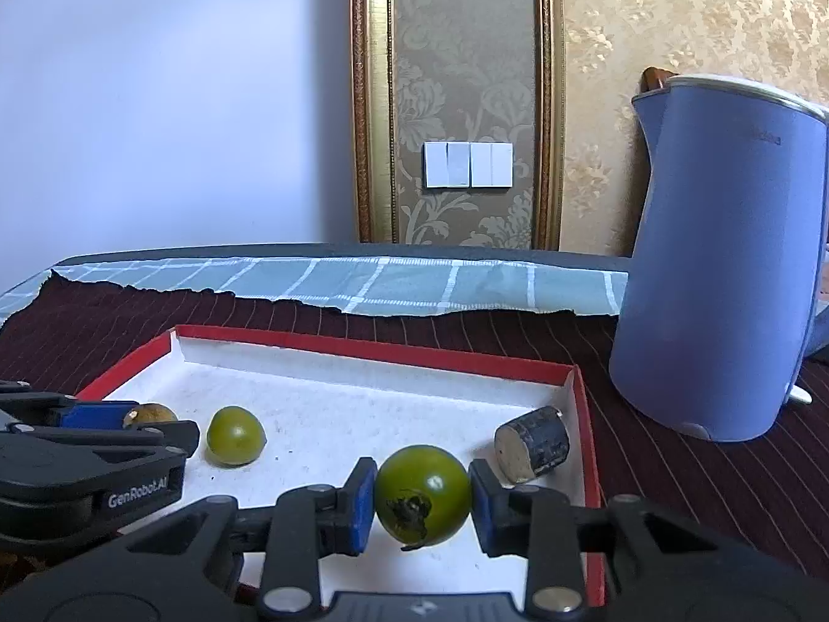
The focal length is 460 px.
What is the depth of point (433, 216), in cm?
86.9
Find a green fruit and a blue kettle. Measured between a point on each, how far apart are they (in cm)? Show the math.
Green fruit: pixel (422, 494), depth ≈ 12.0 cm
Blue kettle: pixel (719, 319), depth ≈ 23.8 cm
Difference across the image ≈ 19.1 cm
Depth difference = 23.8 − 12.0 = 11.8 cm
Straight-line distance = √(difference across the image² + depth difference²) = √(19.1² + 11.8²) = 22.5 cm
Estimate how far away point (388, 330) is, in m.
0.40
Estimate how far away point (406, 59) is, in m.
0.72
